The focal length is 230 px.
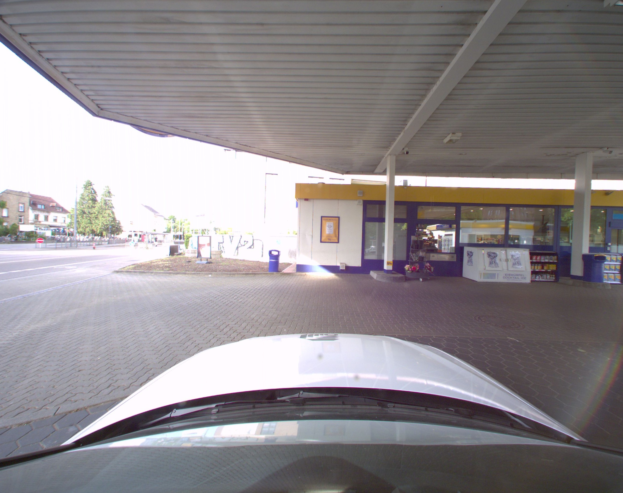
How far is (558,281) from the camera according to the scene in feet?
28.0

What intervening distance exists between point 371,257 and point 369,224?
4.24 ft

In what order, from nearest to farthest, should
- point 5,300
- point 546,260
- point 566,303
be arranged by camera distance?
point 566,303, point 5,300, point 546,260

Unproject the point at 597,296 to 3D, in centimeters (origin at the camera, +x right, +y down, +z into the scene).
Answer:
(789, 142, 653)

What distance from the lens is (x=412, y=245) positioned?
27.6ft

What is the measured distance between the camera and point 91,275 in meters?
10.9

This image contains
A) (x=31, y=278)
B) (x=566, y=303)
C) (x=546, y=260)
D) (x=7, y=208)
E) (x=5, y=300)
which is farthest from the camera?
(x=7, y=208)

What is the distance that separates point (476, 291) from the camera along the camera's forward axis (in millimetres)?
6816

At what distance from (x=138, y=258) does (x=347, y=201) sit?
62.8ft

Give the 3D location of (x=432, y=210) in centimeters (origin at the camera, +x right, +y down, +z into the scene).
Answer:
(513, -147, 1021)

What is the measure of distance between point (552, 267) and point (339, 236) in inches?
312

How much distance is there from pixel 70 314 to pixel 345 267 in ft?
25.7

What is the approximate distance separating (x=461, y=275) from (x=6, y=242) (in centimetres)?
5597

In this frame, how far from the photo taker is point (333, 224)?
934 centimetres

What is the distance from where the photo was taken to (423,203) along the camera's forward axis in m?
9.23

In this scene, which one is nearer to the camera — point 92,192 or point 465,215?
point 465,215

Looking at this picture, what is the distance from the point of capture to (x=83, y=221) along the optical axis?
60920 mm

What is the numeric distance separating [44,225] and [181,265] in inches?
3452

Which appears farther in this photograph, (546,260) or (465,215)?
(465,215)

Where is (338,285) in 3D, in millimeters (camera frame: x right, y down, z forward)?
(712, 1258, 7296)

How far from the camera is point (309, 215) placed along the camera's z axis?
937 centimetres

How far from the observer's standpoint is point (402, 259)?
936cm

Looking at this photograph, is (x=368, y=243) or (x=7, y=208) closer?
(x=368, y=243)
